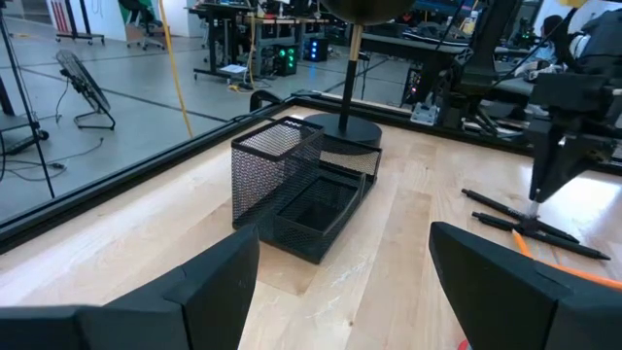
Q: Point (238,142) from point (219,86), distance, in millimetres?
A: Best guess: 4315 mm.
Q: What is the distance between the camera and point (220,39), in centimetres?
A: Roughly 464.4 cm from the viewpoint.
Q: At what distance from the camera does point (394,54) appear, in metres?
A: I'd estimate 1.289 m.
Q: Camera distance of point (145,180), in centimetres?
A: Maybe 40.4 cm.
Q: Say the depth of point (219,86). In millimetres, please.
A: Around 4254 mm.
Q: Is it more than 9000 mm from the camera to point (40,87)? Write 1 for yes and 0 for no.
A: 0
